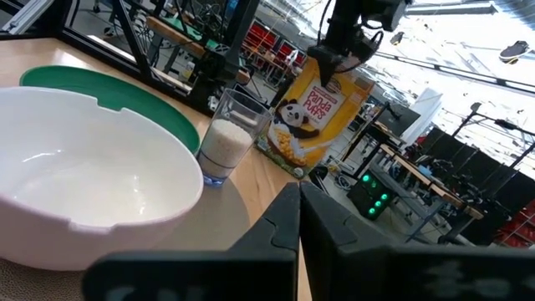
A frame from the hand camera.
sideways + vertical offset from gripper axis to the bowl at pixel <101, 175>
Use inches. 7.5 in left, 2.8 in down
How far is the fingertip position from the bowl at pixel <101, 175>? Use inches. 10.3 in
